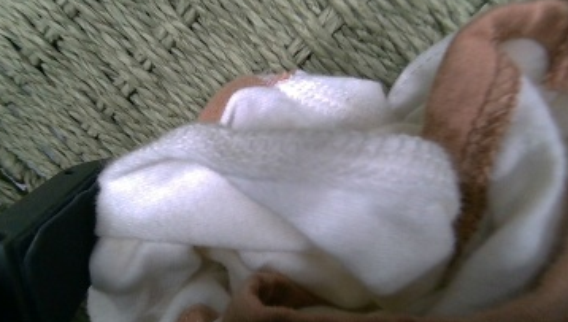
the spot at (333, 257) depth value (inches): 2.7
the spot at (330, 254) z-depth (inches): 2.6
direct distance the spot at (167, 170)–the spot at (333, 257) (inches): 1.5
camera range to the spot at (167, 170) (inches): 2.6
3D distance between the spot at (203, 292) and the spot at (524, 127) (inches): 2.6
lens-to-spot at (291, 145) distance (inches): 2.5
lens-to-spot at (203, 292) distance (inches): 2.8
